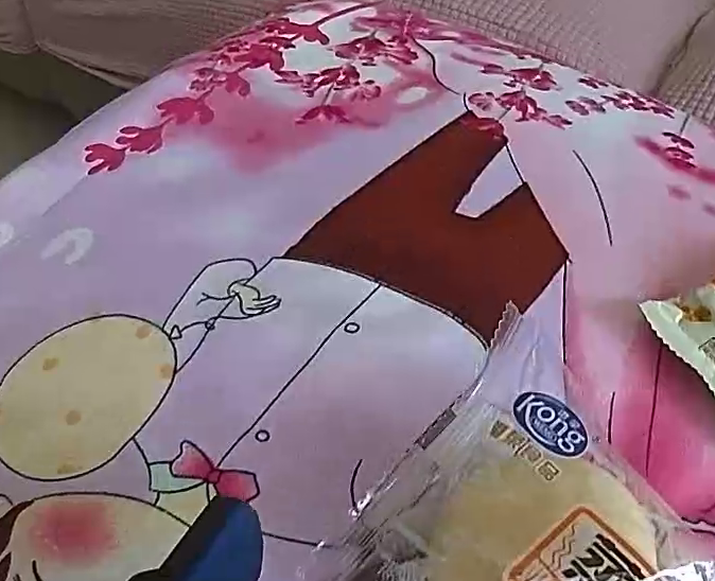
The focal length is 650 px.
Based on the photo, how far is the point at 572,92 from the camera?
0.305m

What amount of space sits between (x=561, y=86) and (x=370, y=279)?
0.166 m

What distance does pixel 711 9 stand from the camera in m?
0.473

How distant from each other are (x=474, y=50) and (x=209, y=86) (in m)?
0.143

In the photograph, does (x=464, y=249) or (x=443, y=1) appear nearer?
(x=464, y=249)

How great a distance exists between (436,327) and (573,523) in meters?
0.090

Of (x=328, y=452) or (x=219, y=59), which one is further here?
(x=219, y=59)

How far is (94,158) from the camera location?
0.271 meters

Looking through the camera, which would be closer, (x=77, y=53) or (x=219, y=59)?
(x=219, y=59)

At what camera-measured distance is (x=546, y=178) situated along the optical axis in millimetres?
255

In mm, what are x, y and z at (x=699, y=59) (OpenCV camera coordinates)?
(231, -168, 392)

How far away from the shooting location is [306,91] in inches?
11.85

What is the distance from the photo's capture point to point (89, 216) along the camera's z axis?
248 millimetres

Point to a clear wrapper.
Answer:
[548,570]

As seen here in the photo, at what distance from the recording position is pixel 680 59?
40.8 cm

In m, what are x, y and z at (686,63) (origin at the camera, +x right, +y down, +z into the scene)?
(0.223, -0.166, 0.397)

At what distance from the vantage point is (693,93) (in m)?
0.364

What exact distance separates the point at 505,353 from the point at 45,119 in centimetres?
92.8

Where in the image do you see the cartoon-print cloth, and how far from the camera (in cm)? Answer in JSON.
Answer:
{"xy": [220, 358], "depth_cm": 19.9}
